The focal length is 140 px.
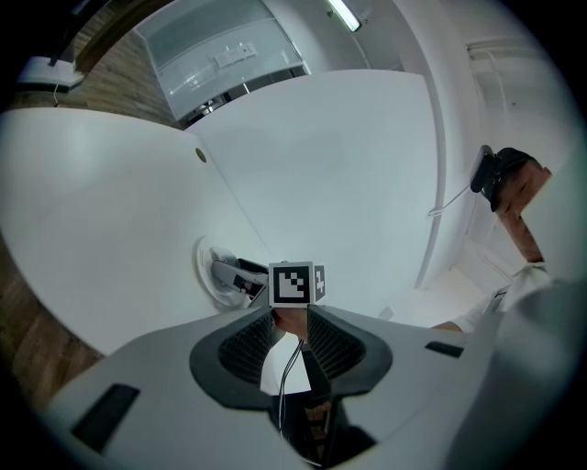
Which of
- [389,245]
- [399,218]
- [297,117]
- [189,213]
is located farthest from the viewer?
[389,245]

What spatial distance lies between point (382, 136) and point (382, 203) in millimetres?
412

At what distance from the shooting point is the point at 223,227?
381 mm

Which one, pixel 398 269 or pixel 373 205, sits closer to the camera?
pixel 373 205

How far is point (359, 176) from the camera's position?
690mm

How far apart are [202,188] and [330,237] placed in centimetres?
70.9

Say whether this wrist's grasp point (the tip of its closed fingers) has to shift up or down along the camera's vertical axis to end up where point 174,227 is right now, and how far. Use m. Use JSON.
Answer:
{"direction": "up", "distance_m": 0.069}

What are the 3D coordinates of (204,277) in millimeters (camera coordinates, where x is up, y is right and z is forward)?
(-73, -160, 214)

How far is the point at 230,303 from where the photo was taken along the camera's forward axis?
255mm

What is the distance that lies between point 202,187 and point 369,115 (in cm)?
84.1

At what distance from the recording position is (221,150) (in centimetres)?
48.9

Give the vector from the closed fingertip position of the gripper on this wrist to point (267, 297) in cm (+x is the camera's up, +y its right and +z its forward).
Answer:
(-4.1, -5.0, 9.0)

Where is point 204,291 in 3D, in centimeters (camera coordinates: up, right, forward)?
(-9.6, -15.5, 20.6)

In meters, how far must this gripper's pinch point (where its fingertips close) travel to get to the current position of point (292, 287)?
0.084

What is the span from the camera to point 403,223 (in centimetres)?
94.5

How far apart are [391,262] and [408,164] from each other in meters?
0.872

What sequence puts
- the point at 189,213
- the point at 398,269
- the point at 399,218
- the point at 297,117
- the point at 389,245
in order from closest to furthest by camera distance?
the point at 189,213 → the point at 297,117 → the point at 399,218 → the point at 389,245 → the point at 398,269

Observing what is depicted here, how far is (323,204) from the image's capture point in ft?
2.372

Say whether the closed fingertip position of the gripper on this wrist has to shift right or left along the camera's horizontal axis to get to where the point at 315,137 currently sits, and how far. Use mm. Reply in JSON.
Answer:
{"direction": "right", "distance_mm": 89}

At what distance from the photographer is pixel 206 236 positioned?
282 millimetres

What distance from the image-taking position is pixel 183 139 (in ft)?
1.016

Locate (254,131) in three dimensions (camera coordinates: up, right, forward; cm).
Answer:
(43.8, -16.8, 48.8)

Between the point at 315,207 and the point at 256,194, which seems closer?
the point at 256,194

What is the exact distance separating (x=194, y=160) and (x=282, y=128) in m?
0.380

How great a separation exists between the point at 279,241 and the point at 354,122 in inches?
29.44

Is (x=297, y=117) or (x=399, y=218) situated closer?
(x=297, y=117)

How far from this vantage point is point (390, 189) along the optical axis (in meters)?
0.772
